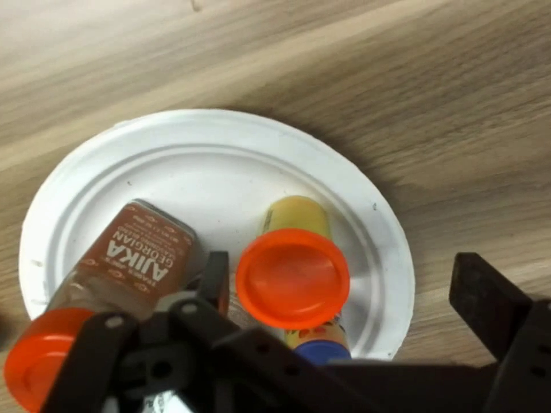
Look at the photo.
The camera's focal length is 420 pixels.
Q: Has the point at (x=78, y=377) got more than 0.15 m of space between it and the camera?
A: no
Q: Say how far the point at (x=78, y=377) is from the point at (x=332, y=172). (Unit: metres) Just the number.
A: 0.14
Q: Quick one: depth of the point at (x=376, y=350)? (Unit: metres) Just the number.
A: 0.25
